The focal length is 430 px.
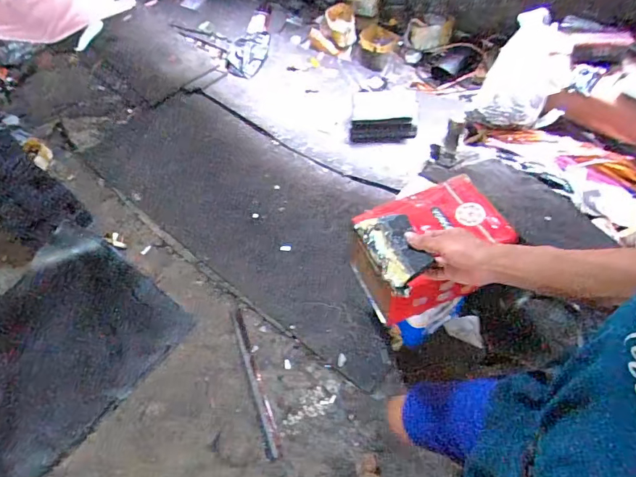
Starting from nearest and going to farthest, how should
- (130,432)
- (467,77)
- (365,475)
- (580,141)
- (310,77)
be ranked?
1. (365,475)
2. (130,432)
3. (580,141)
4. (467,77)
5. (310,77)

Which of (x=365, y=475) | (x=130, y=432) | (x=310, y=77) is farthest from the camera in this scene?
(x=310, y=77)

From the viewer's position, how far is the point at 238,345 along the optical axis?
1.480 meters

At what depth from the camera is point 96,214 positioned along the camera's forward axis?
1.763 m

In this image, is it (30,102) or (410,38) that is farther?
(30,102)

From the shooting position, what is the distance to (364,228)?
0.676 metres

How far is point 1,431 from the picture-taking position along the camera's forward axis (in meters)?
1.359

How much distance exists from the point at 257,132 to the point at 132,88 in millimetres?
819

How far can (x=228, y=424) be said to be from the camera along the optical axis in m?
1.333

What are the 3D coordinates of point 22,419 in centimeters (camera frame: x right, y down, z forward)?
(-94.6, 58.0, 137.9)

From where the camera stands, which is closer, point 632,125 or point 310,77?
point 632,125

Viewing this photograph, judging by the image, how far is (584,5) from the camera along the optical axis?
1435mm

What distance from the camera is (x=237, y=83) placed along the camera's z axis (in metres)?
2.131

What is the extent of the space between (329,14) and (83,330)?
5.689 ft

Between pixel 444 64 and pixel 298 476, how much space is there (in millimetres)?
1734

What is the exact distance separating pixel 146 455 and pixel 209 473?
21.4 cm

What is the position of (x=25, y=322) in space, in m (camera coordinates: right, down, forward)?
(-1.061, 0.304, 1.562)

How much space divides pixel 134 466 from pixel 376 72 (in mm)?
1825

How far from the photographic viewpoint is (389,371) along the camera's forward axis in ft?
4.395

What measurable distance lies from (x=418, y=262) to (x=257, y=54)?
1906 millimetres

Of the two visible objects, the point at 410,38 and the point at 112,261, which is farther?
the point at 410,38

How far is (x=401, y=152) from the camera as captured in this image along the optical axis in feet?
5.922

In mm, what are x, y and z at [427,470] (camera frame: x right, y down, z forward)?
(297, 630, 1168)
